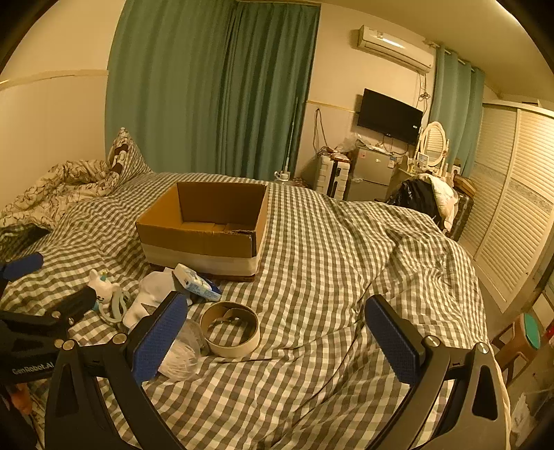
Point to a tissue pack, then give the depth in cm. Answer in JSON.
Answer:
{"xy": [196, 284], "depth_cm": 28.9}

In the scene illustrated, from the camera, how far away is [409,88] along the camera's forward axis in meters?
1.635

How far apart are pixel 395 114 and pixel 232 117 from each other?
1792mm

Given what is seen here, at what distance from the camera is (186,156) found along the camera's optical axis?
5.288 ft

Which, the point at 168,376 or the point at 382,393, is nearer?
the point at 382,393

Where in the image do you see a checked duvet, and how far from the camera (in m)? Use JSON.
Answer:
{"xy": [346, 277], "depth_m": 0.408}

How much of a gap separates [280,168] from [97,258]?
7.309 feet

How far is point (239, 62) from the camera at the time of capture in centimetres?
179.0

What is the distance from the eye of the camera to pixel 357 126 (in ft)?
6.412

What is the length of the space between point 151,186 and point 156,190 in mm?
50

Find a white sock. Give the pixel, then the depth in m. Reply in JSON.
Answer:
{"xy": [149, 294], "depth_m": 0.266}

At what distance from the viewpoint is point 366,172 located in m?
1.826

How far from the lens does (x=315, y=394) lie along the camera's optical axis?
21.3 cm

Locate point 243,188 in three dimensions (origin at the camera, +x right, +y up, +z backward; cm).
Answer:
(-7.4, 9.6, -46.6)

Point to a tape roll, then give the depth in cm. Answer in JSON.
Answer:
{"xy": [230, 329], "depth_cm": 28.5}

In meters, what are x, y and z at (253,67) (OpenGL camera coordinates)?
(-0.250, 1.794, -1.824)

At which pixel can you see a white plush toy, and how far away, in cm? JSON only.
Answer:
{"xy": [102, 287], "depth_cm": 23.1}

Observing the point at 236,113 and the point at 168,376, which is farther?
the point at 236,113

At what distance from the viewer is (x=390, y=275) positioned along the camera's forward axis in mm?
418

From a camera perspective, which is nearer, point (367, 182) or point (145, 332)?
point (145, 332)

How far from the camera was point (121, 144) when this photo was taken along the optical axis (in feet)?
1.903

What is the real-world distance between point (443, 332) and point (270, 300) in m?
0.283

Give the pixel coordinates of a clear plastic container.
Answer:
[184, 353]
